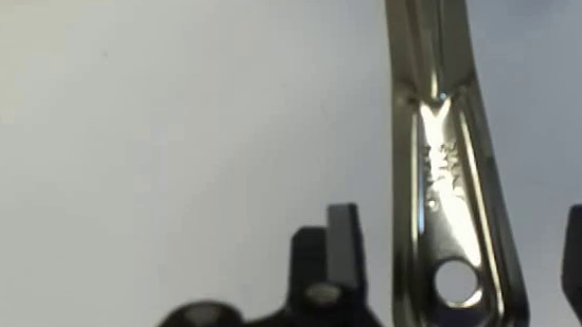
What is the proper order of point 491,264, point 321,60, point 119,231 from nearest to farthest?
point 491,264, point 321,60, point 119,231

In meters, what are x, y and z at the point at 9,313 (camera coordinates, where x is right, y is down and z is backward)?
(-0.117, 0.063, -0.328)

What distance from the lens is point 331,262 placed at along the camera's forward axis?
0.461 ft

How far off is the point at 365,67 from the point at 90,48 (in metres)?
0.101

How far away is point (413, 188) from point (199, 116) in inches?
5.52

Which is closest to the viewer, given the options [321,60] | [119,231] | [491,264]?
[491,264]

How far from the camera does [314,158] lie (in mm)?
295

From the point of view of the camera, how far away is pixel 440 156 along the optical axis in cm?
16.9

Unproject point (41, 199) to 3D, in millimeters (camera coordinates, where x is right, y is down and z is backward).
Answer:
(-98, 14, -310)

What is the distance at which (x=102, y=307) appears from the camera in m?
0.323

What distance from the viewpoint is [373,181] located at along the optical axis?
296 millimetres

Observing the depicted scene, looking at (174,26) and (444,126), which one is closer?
(444,126)

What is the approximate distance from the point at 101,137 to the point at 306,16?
0.091 meters

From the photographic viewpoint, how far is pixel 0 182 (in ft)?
1.014

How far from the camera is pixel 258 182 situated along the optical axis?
0.300m

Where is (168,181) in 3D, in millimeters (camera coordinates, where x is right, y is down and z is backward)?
(-48, 7, -303)

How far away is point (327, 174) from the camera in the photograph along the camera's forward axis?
0.296m

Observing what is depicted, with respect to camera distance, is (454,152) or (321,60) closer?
(454,152)

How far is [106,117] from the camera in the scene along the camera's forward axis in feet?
0.976

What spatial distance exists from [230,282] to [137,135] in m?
0.070

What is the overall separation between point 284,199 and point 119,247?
7.0 centimetres

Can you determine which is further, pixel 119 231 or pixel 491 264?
pixel 119 231

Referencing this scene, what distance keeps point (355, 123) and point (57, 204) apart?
0.400 ft
